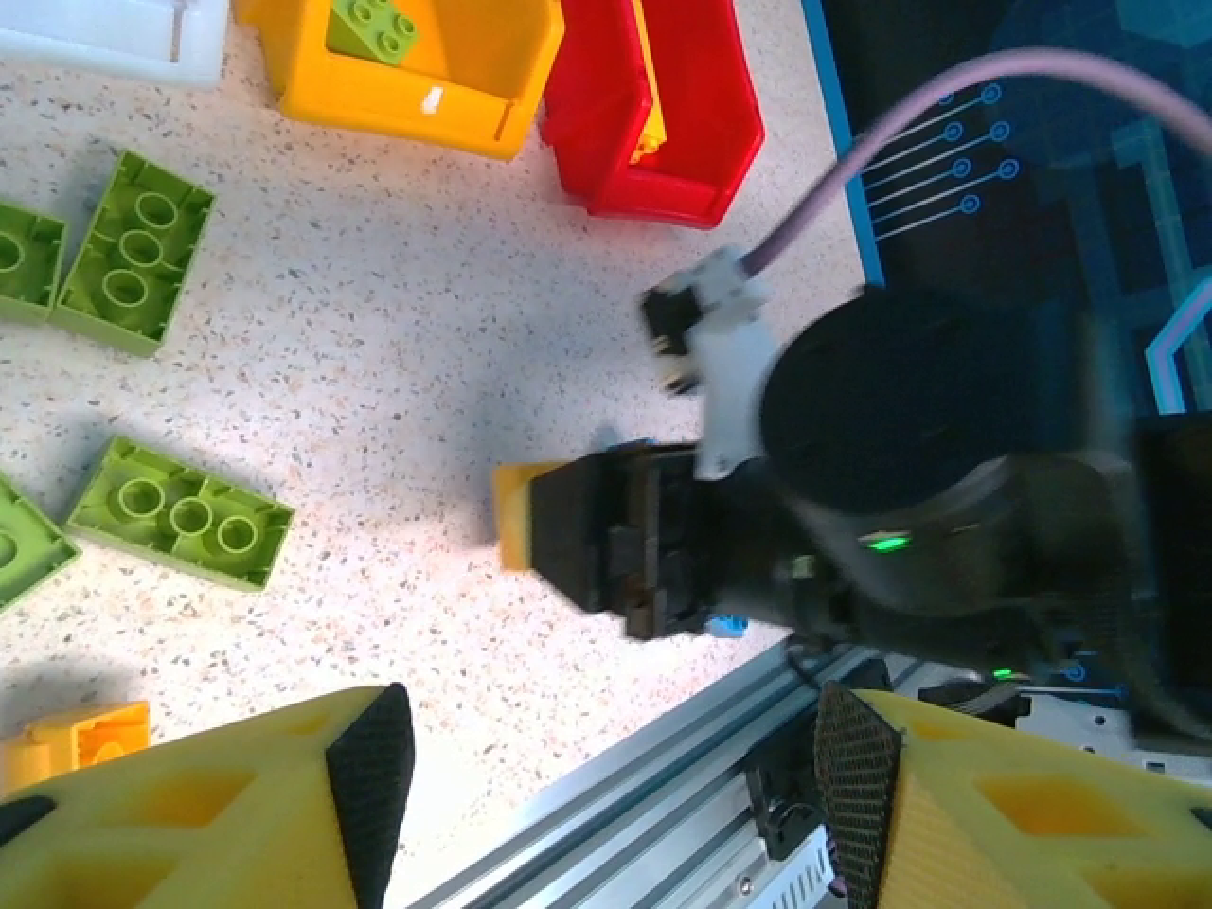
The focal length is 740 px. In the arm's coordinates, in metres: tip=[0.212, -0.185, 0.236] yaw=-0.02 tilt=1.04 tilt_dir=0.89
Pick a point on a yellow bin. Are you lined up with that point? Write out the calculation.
Yellow bin: pixel (495, 71)
Going straight down, the gripper lands at: (133, 678)
Error right in the image ≈ 0.100 m
Error up in the image ≈ 0.286 m
Image right, in the arm's axes = (cos(yaw), sin(yaw)) = (cos(-0.02), sin(-0.02)) = (1.000, -0.020)
Image up, in the arm's axes = (-sin(yaw), cos(yaw)) = (0.020, 1.000)
Move = error right · image right + error up · image up = 0.100 · (1.000, -0.020) + 0.286 · (0.020, 1.000) = (0.106, 0.284) m
Target = tip + move = (0.212, -0.185) + (0.106, 0.284) = (0.318, 0.099) m
Distance to move = √(0.106² + 0.284²) = 0.303 m
Lined up (within 0.02 m)? 0.303 ≥ 0.02, so no
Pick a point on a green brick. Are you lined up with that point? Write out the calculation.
Green brick: pixel (148, 506)
Going straight down, the gripper lands at: (133, 678)
Error right in the image ≈ -0.008 m (measured in the arm's xy plane; from this camera angle, the point appears right of the landing spot)
Error up in the image ≈ 0.056 m
Image right, in the arm's axes = (cos(yaw), sin(yaw)) = (cos(-0.02), sin(-0.02)) = (1.000, -0.020)
Image up, in the arm's axes = (-sin(yaw), cos(yaw)) = (0.020, 1.000)
Move = error right · image right + error up · image up = -0.008 · (1.000, -0.020) + 0.056 · (0.020, 1.000) = (-0.007, 0.056) m
Target = tip + move = (0.212, -0.185) + (-0.007, 0.056) = (0.205, -0.129) m
Distance to move = √((-0.007)² + 0.056²) = 0.056 m
Lined up (within 0.02 m)? 0.056 ≥ 0.02, so no
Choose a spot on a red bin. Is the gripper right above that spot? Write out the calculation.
Red bin: pixel (599, 99)
Going straight down, the gripper lands at: (133, 678)
Error right in the image ≈ 0.161 m
Error up in the image ≈ 0.301 m
Image right, in the arm's axes = (cos(yaw), sin(yaw)) = (cos(-0.02), sin(-0.02)) = (1.000, -0.020)
Image up, in the arm's axes = (-sin(yaw), cos(yaw)) = (0.020, 1.000)
Move = error right · image right + error up · image up = 0.161 · (1.000, -0.020) + 0.301 · (0.020, 1.000) = (0.167, 0.298) m
Target = tip + move = (0.212, -0.185) + (0.167, 0.298) = (0.379, 0.113) m
Distance to move = √(0.167² + 0.298²) = 0.342 m
Lined up (within 0.02 m)? 0.342 ≥ 0.02, so no
